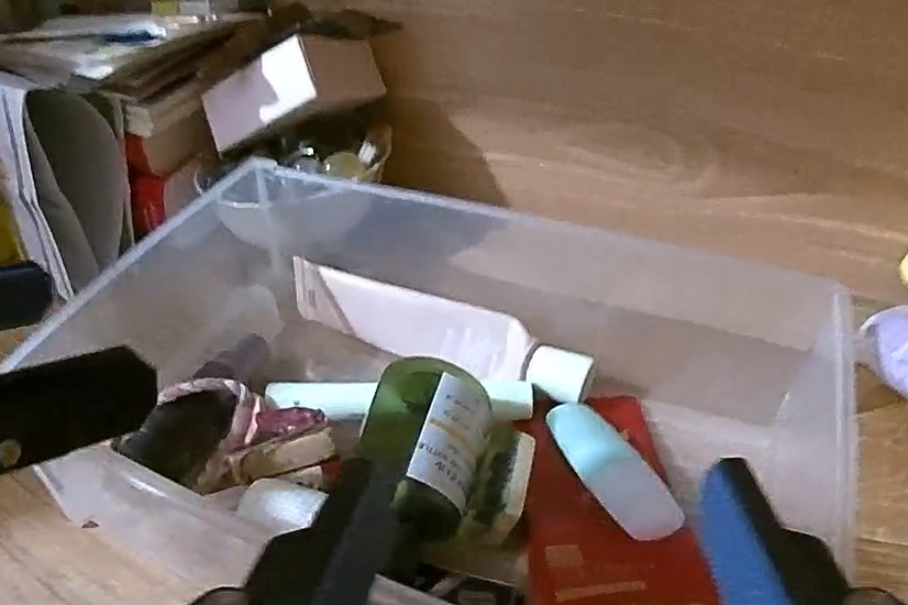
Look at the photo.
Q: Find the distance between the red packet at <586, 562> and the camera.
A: About 19.5 cm.
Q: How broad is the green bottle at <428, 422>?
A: About 3.9 cm.
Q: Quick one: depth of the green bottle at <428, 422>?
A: About 20.9 cm.
